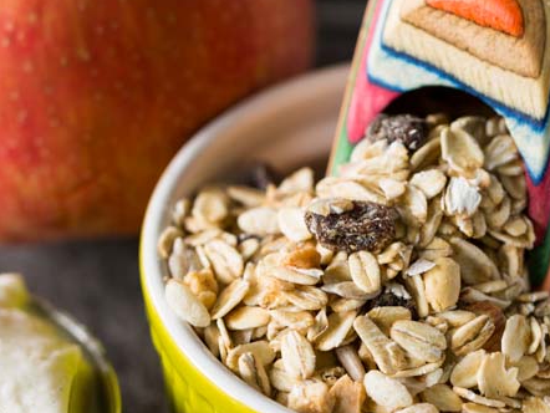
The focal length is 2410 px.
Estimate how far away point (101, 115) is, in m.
0.481
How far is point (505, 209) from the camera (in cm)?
43.5
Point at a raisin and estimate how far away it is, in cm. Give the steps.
Pixel: (355, 227)
Opposite edges: (306, 227), (396, 225)
Size in pixels = sqrt((396 - 306)^2 + (227 - 225)^2) = 90 px
True size: about 1.6 cm
Depth = focal length * true size / size in pixels = 2410 * 1.6 / 90 = 42.8 cm
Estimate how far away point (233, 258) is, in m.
0.443
